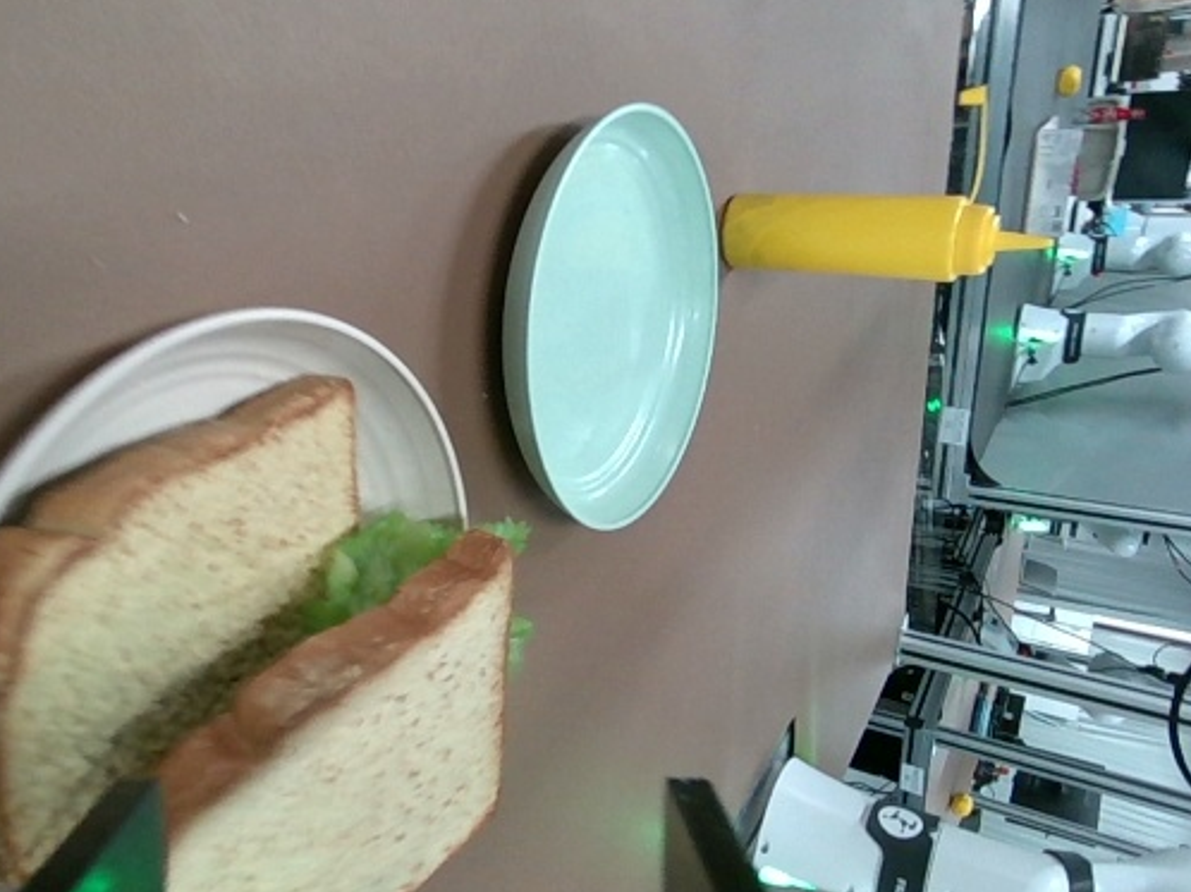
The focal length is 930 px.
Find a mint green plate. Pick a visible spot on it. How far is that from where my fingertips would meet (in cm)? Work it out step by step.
Where the fingertips would meet: pixel (417, 802), depth ≈ 16.4 cm
Mint green plate: pixel (613, 297), depth ≈ 46.3 cm
Forward = object depth − fingertip depth = 46.3 − 16.4 = 29.9 cm
Right of the fingertips ≈ 7.9 cm
Down from the fingertips ≈ -14.0 cm
Straight-line distance = √(forward² + right² + down²) = √(29.9² + 7.9² + (-14.0)²) = 33.9 cm
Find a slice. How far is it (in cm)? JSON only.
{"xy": [347, 776], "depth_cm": 22.9}
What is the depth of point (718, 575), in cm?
68.0
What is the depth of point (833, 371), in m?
0.880
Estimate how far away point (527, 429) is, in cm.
38.6
